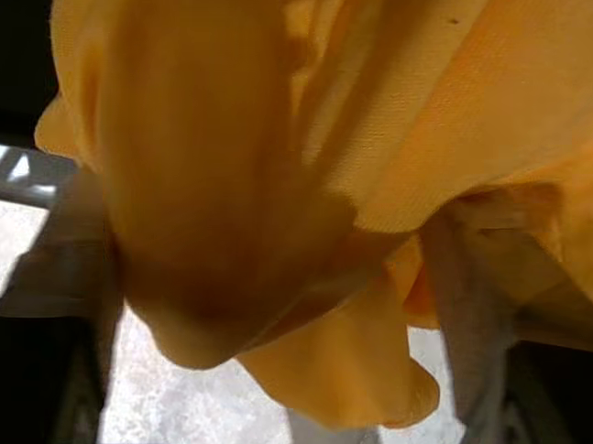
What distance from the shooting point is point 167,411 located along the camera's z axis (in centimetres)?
57.1

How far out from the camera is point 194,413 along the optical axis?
1.899 feet

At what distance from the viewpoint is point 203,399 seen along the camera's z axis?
1.898ft

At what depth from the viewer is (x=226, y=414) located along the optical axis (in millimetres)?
588

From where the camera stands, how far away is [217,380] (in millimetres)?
580
